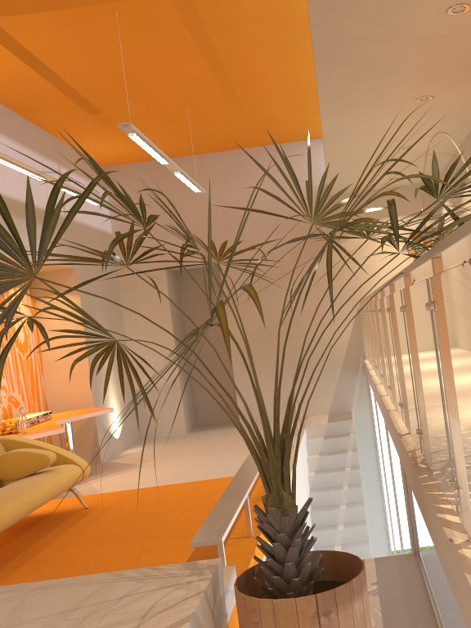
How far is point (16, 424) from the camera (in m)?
7.995
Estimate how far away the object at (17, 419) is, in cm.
802.0
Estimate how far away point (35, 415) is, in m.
8.351
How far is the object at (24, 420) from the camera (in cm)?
734.1
